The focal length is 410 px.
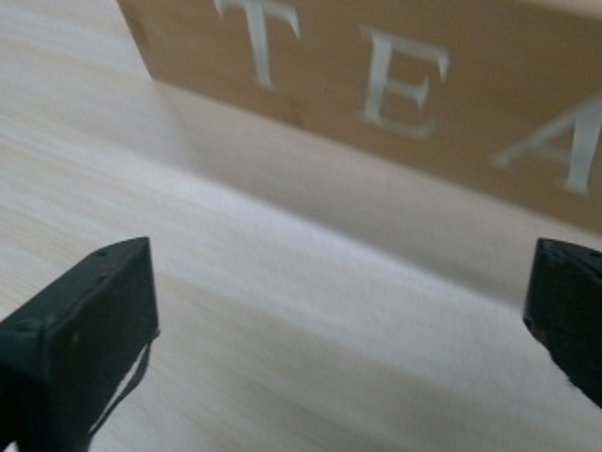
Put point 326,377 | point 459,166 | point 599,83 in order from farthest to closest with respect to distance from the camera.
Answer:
point 459,166, point 326,377, point 599,83

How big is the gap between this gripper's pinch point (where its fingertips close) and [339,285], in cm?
3.0

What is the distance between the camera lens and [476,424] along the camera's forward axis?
118 millimetres

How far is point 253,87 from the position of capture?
16.3 centimetres

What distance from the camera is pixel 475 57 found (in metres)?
0.11

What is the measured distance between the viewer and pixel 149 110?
181mm

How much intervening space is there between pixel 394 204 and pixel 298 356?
0.07 metres

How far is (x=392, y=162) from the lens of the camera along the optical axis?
161 millimetres

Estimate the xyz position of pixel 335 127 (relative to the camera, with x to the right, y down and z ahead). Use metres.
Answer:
(0.014, -0.039, 0.160)

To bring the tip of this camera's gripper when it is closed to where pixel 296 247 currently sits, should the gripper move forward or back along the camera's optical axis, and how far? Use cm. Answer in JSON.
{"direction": "forward", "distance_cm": 3.4}

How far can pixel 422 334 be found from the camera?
0.427ft

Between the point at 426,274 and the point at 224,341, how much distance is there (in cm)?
7.1

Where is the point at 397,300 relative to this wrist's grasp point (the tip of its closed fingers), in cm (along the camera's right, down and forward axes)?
(2.3, 1.8, 2.4)

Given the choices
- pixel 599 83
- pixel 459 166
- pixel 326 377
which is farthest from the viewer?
pixel 459 166

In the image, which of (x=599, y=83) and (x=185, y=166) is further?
(x=185, y=166)

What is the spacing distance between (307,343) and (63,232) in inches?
3.95

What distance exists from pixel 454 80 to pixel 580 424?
0.11 meters

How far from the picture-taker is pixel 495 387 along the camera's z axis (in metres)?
0.12

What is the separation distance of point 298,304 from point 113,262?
73 mm

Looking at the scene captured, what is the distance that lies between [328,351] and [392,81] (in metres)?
0.09

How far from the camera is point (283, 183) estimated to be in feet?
0.52

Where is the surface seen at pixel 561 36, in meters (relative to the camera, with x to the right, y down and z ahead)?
(0.062, -0.045, 0.097)

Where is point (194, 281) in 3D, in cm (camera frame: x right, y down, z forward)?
(-3.7, 1.9, 14.2)

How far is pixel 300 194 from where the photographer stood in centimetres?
15.7

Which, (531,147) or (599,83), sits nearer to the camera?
(599,83)

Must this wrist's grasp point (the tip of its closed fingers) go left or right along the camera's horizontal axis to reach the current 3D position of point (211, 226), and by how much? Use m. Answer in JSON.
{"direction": "left", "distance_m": 0.043}
